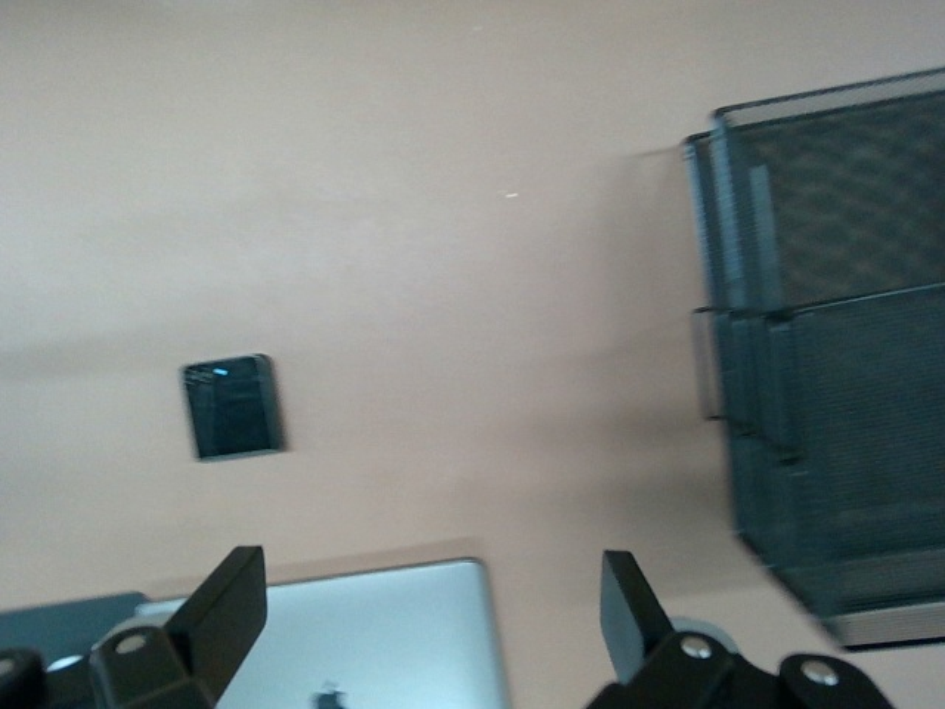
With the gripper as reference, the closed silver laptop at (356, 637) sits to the left.
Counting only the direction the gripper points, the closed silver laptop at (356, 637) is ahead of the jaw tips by 30.6 cm.
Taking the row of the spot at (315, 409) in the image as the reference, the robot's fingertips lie below it.
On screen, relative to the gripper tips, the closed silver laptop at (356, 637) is lower.
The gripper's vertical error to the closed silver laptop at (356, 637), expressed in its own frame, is 22.0 cm down.
